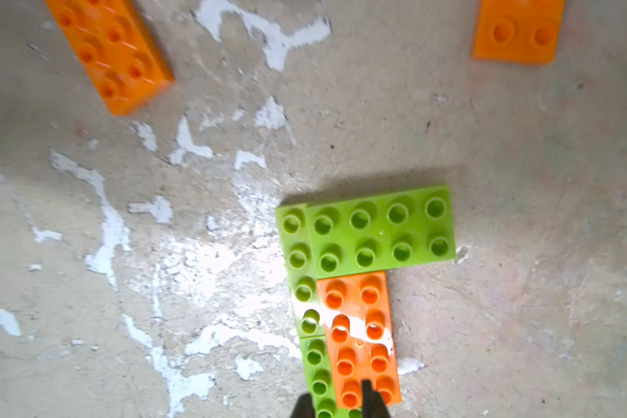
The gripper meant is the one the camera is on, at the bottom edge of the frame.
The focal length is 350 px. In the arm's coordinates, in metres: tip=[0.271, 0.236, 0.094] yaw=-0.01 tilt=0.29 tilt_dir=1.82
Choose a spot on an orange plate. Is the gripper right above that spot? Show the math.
Orange plate: at (354, 297)
Going straight down, the gripper lands at: (349, 301)
Offset right in the image ≈ 0.002 m
Offset up in the image ≈ 0.002 m
Image right, in the arm's axes = (cos(yaw), sin(yaw)) = (cos(-0.01), sin(-0.01)) = (1.000, -0.010)
Image up, in the arm's axes = (-sin(yaw), cos(yaw)) = (0.010, 1.000)
Move = offset right × image right + offset up × image up = 0.002 × (1.000, -0.010) + 0.002 × (0.010, 1.000) = (0.002, 0.002) m
Goal = tip + move = (0.271, 0.236) + (0.002, 0.002) = (0.273, 0.238) m
Length of the move = √(0.002² + 0.002²) = 0.003 m
Lined up (within 0.02 m)? 0.003 < 0.02, so yes
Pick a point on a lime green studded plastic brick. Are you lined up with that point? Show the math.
Lime green studded plastic brick: at (382, 232)
Going straight down, the gripper lands at: (349, 301)
Offset right in the image ≈ 0.014 m
Offset up in the image ≈ 0.031 m
Image right, in the arm's axes = (cos(yaw), sin(yaw)) = (cos(-0.01), sin(-0.01)) = (1.000, -0.010)
Image up, in the arm's axes = (-sin(yaw), cos(yaw)) = (0.010, 1.000)
Move = offset right × image right + offset up × image up = 0.014 × (1.000, -0.010) + 0.031 × (0.010, 1.000) = (0.014, 0.031) m
Goal = tip + move = (0.271, 0.236) + (0.014, 0.031) = (0.285, 0.267) m
Length of the move = √(0.014² + 0.031²) = 0.034 m
Lined up (within 0.02 m)? 0.034 ≥ 0.02, so no
